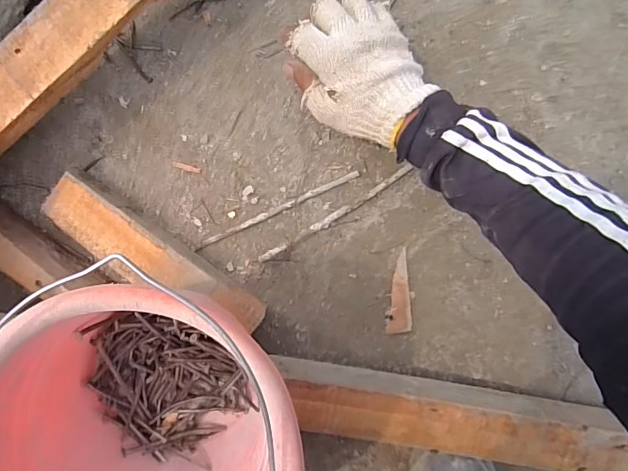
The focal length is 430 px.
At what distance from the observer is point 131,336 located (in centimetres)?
37.7

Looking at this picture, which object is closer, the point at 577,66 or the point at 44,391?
the point at 44,391

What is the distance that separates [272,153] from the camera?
1.526 ft

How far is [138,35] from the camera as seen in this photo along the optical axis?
448 millimetres

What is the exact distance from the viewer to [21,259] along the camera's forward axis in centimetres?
44.3

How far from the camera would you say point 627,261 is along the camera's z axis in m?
0.262

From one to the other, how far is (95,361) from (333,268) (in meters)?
0.257

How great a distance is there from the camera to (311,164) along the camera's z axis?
18.34 inches

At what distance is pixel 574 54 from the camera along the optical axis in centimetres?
45.5

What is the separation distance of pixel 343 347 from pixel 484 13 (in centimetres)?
38.9

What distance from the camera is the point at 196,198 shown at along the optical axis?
470 mm

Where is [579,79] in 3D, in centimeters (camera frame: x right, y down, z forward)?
(27.1, -16.3, 45.8)

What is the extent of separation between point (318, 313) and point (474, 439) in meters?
0.197

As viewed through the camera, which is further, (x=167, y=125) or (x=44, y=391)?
(x=167, y=125)

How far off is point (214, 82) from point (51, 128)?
0.657 ft

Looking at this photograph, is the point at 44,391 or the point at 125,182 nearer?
the point at 44,391

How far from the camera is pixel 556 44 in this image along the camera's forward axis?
1.495ft

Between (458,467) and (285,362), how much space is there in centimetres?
21.2

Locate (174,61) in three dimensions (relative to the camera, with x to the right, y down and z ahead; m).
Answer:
(-0.157, -0.195, 0.452)

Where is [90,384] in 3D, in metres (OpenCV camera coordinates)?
(-0.207, 0.136, 0.383)

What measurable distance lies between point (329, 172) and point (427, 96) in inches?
5.60
